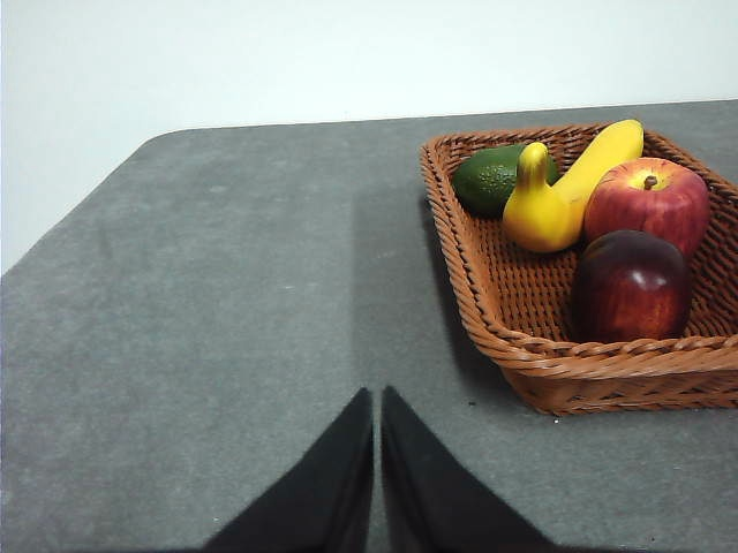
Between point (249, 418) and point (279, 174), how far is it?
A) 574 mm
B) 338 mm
B)
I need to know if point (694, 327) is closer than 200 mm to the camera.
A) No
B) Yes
A)
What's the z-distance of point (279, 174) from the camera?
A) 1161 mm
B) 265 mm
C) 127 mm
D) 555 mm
D)
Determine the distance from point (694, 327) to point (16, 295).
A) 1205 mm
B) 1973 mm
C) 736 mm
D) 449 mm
D)
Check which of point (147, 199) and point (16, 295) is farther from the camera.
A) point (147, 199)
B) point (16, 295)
A)
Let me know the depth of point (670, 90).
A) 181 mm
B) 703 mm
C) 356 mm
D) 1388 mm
B)
